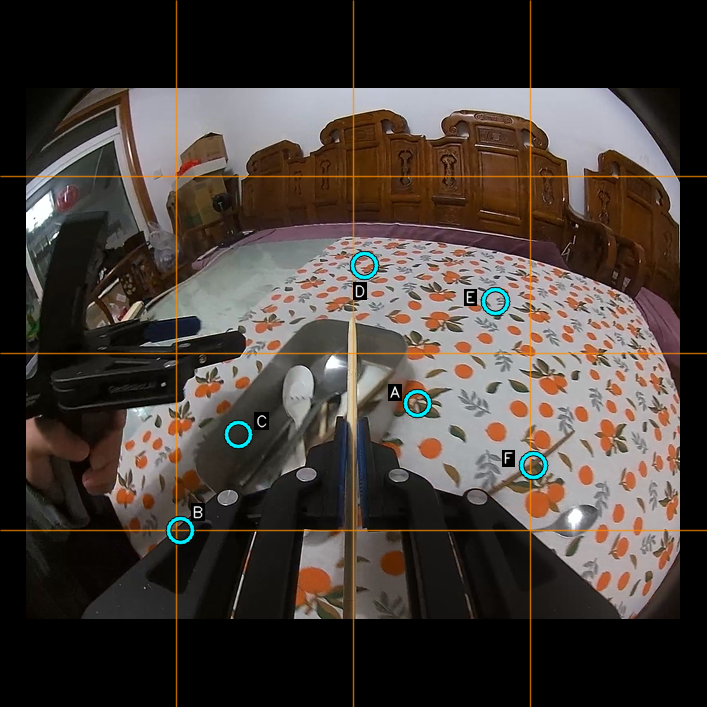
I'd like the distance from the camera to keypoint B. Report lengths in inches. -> About 1.9 inches
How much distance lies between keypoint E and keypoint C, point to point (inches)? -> About 15.8 inches
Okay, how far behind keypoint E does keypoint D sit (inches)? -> About 5.9 inches
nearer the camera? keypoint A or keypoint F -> Keypoint F
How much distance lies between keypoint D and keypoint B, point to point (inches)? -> About 20.5 inches
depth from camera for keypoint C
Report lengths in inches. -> About 8.5 inches
